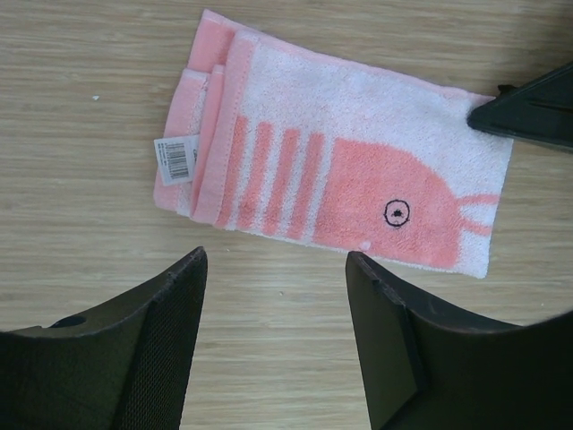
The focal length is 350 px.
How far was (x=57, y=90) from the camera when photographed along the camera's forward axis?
0.24 m

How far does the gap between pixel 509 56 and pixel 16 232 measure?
0.38m

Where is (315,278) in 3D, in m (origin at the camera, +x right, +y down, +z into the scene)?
(0.022, 0.047, 0.273)

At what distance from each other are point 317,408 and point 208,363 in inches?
3.88

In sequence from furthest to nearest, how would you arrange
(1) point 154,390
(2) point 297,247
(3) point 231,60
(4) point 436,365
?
(2) point 297,247
(3) point 231,60
(1) point 154,390
(4) point 436,365

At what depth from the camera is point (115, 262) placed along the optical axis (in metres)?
0.26

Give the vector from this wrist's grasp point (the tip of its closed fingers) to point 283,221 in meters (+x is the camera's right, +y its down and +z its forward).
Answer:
(0.001, -0.015, 0.094)

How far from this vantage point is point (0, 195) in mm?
246

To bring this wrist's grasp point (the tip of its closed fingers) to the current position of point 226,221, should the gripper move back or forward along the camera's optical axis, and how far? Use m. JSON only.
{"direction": "forward", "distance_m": 0.090}

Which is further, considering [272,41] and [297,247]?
[297,247]

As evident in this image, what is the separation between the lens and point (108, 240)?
0.26 m

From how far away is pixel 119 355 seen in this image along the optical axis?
0.07m

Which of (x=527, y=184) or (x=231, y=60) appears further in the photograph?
(x=527, y=184)

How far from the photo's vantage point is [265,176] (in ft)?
0.79

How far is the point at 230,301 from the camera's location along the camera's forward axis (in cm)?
27.0

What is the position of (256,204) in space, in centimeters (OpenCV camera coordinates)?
(-2.1, -0.8, 24.1)

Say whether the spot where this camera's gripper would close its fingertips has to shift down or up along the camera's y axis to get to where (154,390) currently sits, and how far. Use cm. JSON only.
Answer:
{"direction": "down", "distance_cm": 2.6}

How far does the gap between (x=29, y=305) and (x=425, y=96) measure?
1.074 ft

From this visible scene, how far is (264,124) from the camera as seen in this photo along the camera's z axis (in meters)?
0.24

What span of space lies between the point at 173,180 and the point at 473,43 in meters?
0.24

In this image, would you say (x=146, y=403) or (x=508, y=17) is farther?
(x=508, y=17)

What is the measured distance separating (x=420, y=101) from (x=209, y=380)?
0.867ft

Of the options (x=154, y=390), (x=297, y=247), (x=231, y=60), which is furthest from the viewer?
(x=297, y=247)

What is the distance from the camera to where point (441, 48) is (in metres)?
0.25

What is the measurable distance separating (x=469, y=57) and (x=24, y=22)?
0.31m

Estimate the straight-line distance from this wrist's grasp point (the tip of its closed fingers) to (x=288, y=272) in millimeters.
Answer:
124

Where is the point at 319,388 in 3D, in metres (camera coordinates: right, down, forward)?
(0.026, 0.141, 0.287)
